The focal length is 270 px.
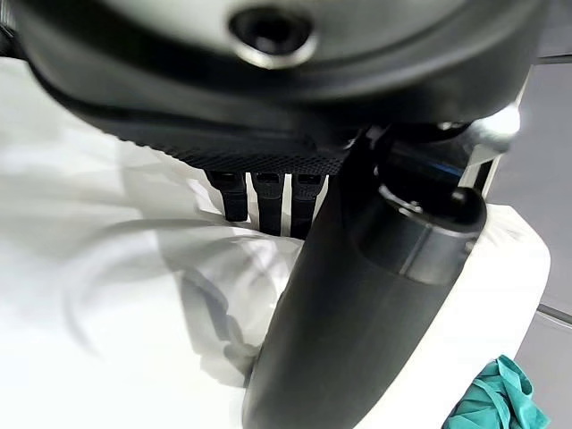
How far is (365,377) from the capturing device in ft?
0.212

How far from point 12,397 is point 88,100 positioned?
11.3 cm

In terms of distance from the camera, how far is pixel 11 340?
9.8 cm

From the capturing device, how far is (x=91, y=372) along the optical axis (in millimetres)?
102

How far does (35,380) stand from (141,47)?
0.122 m

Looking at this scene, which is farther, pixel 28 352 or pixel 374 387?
pixel 28 352

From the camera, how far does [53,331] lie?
0.103 m

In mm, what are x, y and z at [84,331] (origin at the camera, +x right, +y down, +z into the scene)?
(-83, 41, 105)

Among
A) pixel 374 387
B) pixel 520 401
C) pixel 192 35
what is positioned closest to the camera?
pixel 192 35

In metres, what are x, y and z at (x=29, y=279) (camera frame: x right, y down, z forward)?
(-0.110, 0.022, 0.110)

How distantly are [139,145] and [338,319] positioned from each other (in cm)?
5.5

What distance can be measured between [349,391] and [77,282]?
0.115 m

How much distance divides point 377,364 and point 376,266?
0.083 ft

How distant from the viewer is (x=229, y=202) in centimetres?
15.8

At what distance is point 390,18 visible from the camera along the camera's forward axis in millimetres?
40

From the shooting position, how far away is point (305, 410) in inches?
2.91

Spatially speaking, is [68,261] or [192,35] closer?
[192,35]

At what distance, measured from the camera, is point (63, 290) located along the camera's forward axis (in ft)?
0.361

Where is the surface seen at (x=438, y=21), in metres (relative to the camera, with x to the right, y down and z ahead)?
(0.020, -0.029, 0.039)

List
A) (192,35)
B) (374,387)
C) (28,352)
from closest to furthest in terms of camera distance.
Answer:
1. (192,35)
2. (374,387)
3. (28,352)

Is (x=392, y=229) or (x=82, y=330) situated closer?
(x=392, y=229)

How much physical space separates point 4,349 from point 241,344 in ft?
0.281

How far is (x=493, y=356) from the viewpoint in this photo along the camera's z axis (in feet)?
1.443
